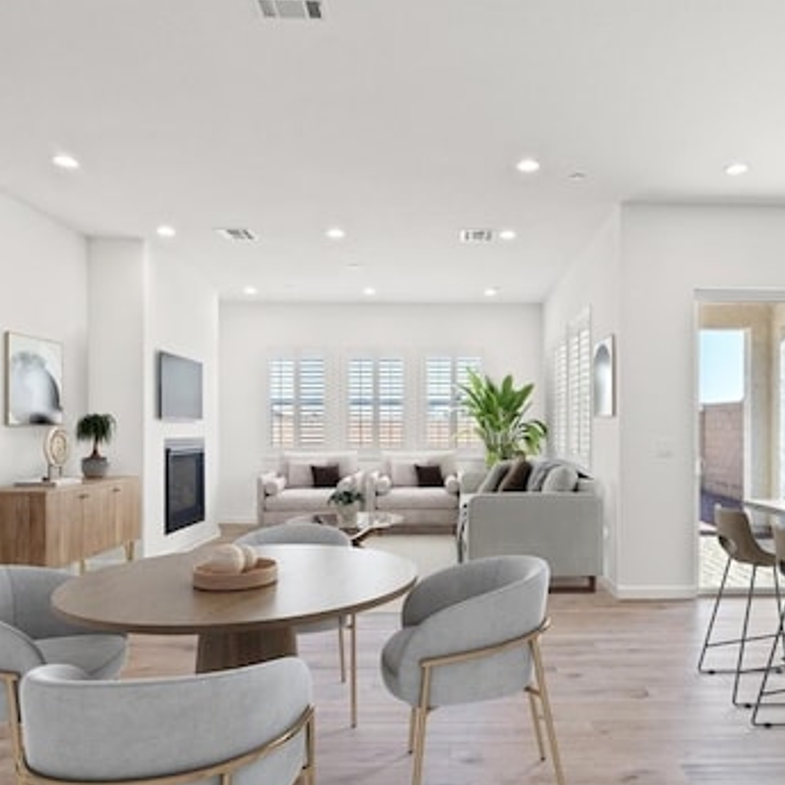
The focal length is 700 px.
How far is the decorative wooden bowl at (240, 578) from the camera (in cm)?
212.5
